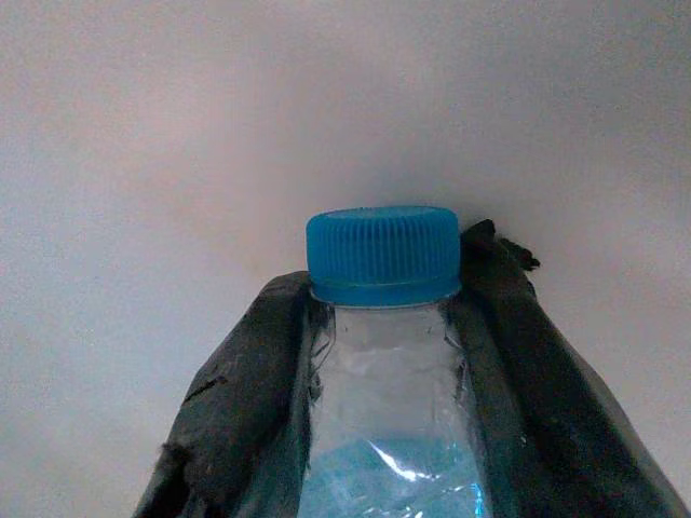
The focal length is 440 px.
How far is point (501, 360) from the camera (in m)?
0.064
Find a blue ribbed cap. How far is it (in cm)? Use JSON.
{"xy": [383, 256], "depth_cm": 7.5}
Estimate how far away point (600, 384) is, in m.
0.068
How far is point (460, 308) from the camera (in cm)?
7.7
